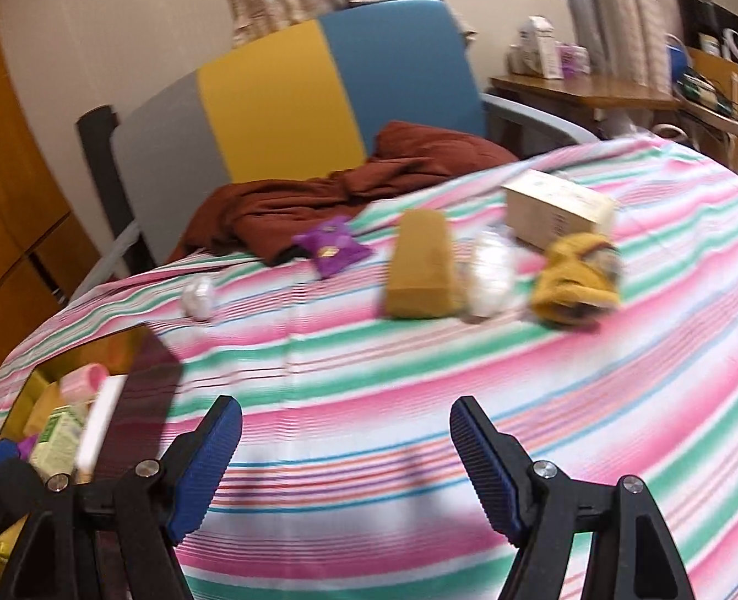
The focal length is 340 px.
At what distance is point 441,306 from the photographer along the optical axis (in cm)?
23.4

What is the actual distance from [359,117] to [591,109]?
0.624 meters

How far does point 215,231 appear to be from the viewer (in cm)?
39.8

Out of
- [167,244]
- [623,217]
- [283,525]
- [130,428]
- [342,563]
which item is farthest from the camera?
[167,244]

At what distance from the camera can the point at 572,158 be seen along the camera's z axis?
366 millimetres

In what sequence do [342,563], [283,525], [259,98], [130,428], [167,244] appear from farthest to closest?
[167,244]
[259,98]
[130,428]
[283,525]
[342,563]

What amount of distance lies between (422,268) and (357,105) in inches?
29.78

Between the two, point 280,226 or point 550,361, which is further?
point 280,226

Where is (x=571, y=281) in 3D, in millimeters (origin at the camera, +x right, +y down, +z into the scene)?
(134, -13, 194)

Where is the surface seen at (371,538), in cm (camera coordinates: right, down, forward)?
(0.3, 11.7, 13.6)

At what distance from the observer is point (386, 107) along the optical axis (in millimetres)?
802

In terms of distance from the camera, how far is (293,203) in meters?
0.381

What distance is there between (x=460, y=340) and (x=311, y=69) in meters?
0.854

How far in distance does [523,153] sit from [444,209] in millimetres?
1082

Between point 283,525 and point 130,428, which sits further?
point 130,428

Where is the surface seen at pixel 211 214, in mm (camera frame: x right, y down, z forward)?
(-218, -121, 426)

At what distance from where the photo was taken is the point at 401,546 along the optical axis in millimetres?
130

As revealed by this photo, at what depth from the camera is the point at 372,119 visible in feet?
2.678

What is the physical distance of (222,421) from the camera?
0.095 metres

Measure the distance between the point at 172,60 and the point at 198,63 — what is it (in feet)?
0.347

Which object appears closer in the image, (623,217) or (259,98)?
(623,217)

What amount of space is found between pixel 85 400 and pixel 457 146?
26.16 inches

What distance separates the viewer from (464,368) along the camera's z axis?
0.207m
